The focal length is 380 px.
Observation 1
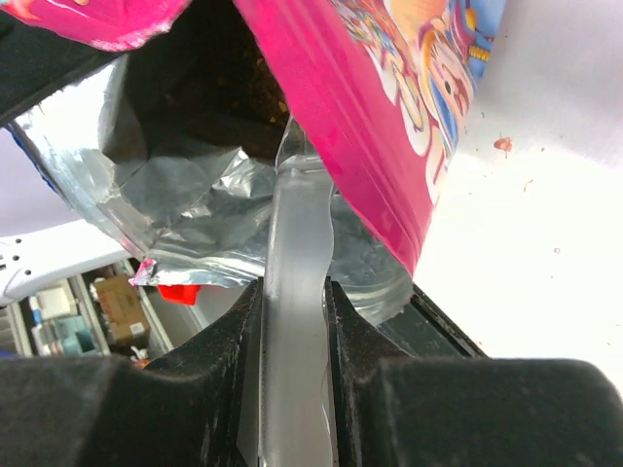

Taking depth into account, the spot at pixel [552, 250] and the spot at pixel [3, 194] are 723 mm apart.
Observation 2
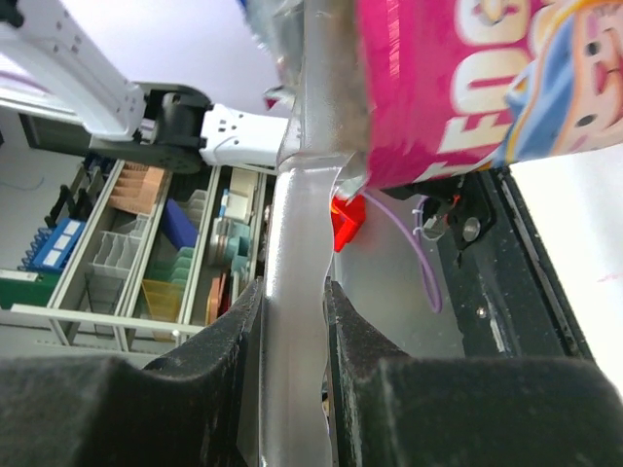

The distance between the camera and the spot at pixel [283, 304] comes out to 124 mm.
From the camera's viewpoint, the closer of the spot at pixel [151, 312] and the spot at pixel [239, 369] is the spot at pixel [239, 369].
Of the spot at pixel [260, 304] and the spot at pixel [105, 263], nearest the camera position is the spot at pixel [260, 304].
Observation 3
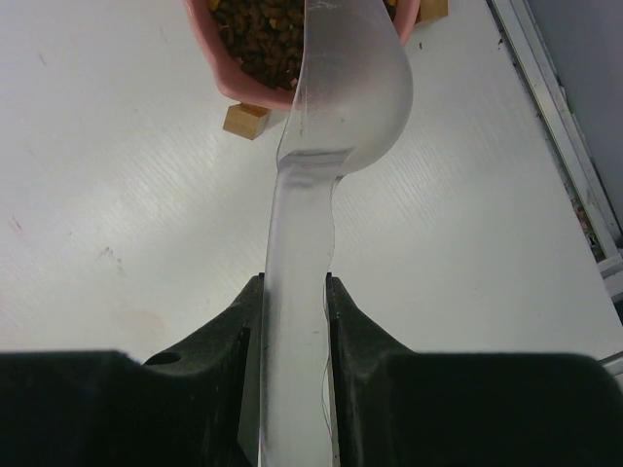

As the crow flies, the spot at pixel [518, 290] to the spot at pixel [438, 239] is 87 mm.
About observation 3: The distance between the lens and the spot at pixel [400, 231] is 307 mm.
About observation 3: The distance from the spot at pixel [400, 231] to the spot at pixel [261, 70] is 159 mm.
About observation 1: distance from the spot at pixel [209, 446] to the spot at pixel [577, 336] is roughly 312 mm
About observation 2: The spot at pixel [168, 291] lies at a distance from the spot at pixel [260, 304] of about 2293 mm.
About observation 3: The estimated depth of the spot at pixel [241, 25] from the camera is 226 mm.
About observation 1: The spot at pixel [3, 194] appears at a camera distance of 581 mm.
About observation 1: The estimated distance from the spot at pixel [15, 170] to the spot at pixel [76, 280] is 2178 mm.
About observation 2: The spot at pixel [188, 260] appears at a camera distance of 2462 mm.
